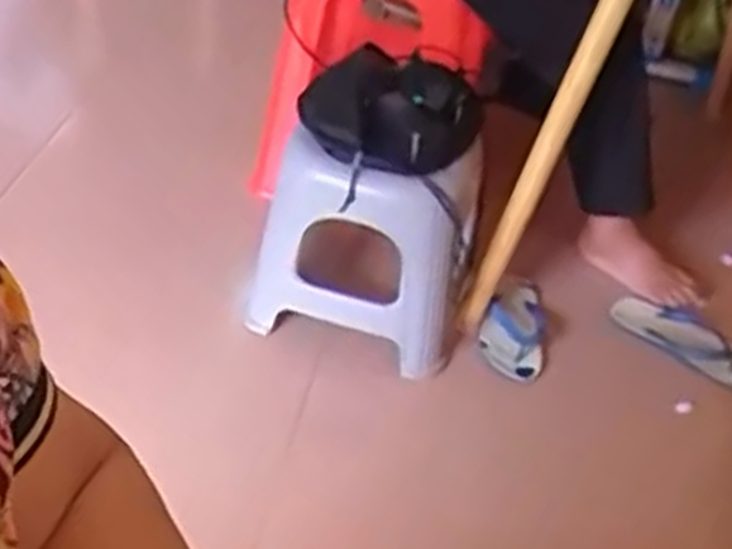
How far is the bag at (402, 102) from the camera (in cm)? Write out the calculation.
Edge pixels: (304, 89), (478, 133)
Physical size ≈ 25.1 cm
Size in the image = sqrt((478 - 304)^2 + (133 - 89)^2) = 179 px
Focal length ≈ 1010 px
Distance = focal length * physical size / size in the image = 1010 * 25.1 / 179 = 141.6 cm
